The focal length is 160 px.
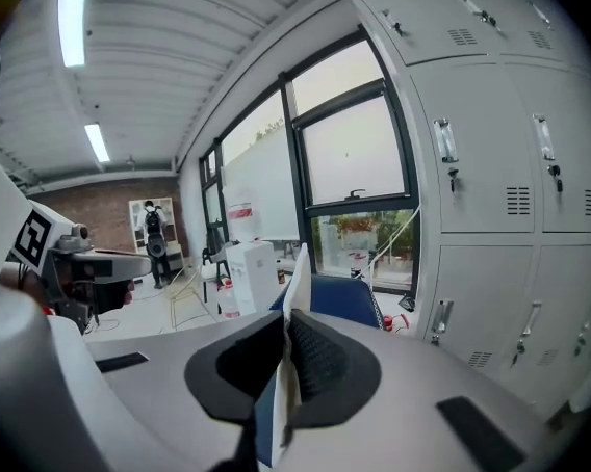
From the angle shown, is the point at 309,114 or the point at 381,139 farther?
the point at 309,114

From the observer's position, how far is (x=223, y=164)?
2511mm

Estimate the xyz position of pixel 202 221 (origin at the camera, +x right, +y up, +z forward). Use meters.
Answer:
(-2.094, 0.310, 3.200)

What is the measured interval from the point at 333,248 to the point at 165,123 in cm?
336.3

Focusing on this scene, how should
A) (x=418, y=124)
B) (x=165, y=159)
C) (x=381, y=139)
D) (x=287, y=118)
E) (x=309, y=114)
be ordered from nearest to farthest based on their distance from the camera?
1. (x=418, y=124)
2. (x=381, y=139)
3. (x=309, y=114)
4. (x=287, y=118)
5. (x=165, y=159)

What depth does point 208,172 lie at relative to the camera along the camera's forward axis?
296.2 centimetres

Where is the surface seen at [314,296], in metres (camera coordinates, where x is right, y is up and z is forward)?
(0.069, -0.217, 0.541)

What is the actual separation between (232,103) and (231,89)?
209 mm

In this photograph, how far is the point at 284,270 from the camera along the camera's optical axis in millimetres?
1820

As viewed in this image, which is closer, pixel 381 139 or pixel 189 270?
pixel 381 139

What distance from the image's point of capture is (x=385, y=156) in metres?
0.975

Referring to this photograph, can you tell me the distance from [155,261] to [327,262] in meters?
3.236

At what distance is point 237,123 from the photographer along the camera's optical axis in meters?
1.998

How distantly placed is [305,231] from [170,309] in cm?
223.6

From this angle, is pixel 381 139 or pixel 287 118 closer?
pixel 381 139

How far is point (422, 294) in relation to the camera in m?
0.368

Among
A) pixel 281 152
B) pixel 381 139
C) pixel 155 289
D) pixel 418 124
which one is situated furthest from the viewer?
pixel 155 289

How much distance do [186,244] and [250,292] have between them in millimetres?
3541

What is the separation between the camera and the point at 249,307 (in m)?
1.209

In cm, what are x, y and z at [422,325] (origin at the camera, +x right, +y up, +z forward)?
(38.3, -27.0, 36.5)

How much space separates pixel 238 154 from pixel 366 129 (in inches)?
72.70

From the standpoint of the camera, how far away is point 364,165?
42.86 inches

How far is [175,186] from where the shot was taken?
134.57 inches
